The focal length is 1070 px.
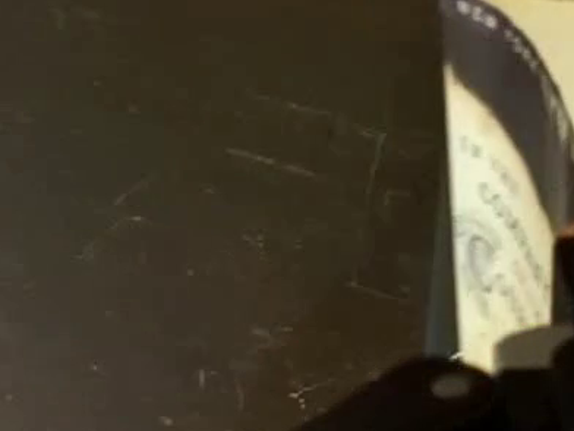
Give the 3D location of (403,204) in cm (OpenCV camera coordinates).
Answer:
(3.9, -0.4, 35.5)

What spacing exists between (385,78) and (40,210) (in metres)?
0.183

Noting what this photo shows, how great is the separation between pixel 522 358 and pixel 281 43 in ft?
0.738

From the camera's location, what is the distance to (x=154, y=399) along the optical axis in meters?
0.485

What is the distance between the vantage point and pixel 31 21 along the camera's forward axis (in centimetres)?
40.0

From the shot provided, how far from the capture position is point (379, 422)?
114 mm

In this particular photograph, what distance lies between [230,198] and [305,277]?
4.0 centimetres

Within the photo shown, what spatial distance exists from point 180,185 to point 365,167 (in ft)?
0.268

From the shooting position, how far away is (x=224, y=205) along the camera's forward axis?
400 millimetres

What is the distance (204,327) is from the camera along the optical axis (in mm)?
443

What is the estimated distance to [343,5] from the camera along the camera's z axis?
0.326 meters

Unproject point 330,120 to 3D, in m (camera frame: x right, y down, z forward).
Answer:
(0.015, -0.031, 0.353)

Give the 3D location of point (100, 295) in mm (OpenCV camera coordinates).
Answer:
(-76, 33, 465)

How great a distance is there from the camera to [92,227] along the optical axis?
1.457 feet

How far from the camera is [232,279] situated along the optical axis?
41.9 cm

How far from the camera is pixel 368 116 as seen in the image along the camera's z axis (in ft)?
1.128
